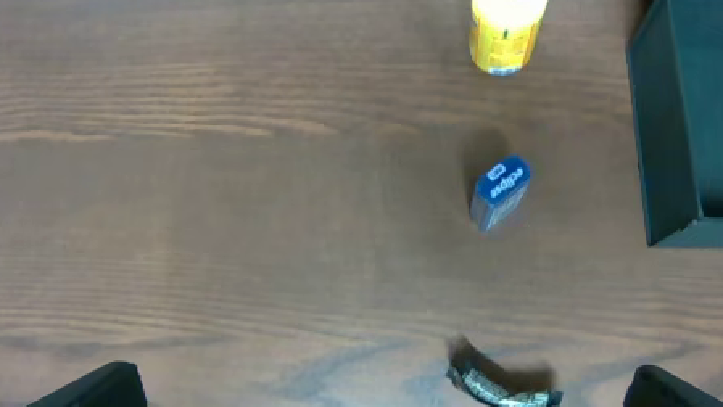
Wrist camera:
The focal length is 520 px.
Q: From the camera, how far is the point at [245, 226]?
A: Around 458mm.
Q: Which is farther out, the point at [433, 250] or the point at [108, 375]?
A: The point at [433, 250].
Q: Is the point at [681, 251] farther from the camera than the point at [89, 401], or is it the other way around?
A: The point at [681, 251].
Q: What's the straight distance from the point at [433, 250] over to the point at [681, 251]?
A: Around 194mm.
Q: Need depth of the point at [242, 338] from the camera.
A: Around 429mm.
